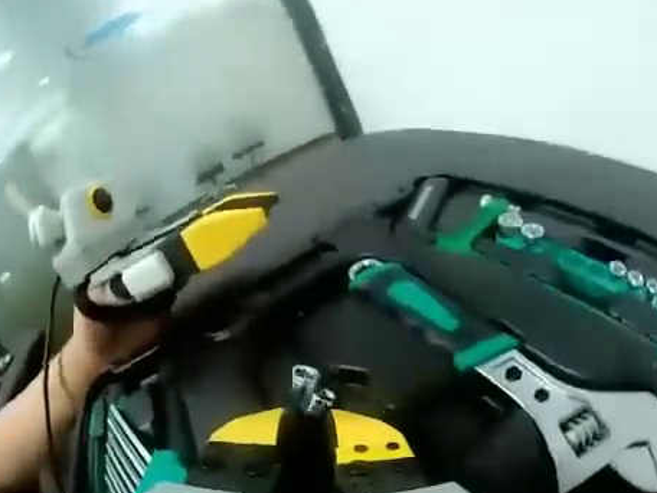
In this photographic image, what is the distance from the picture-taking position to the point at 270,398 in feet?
0.410

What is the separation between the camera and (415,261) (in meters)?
0.175

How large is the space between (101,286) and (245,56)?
667 millimetres

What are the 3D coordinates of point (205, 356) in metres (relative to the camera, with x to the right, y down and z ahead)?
(-0.074, 0.065, 0.163)

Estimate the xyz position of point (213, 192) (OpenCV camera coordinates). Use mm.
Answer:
(-276, -135, 698)

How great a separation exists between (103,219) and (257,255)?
136 millimetres

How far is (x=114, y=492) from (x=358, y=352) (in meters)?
0.150

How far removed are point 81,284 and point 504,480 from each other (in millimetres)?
274

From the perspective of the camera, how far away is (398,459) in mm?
67

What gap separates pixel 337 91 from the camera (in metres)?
0.713

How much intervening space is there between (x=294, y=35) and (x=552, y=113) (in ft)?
2.053

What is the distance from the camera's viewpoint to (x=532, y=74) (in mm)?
310

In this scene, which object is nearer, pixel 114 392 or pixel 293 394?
pixel 293 394

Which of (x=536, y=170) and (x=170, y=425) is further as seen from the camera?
(x=536, y=170)

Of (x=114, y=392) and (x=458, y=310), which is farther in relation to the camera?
(x=114, y=392)

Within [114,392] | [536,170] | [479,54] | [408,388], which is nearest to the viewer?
[408,388]

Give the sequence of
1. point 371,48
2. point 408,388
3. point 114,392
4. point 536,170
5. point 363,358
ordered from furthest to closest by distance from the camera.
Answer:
point 371,48, point 536,170, point 114,392, point 363,358, point 408,388

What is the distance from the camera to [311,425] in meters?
0.102

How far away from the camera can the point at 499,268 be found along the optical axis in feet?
0.470

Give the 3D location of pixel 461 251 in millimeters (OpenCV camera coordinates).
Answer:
(79, 2, 169)

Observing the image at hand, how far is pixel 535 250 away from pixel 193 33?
2.526ft

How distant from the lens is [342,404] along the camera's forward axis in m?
0.113

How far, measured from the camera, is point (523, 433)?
7.2 centimetres
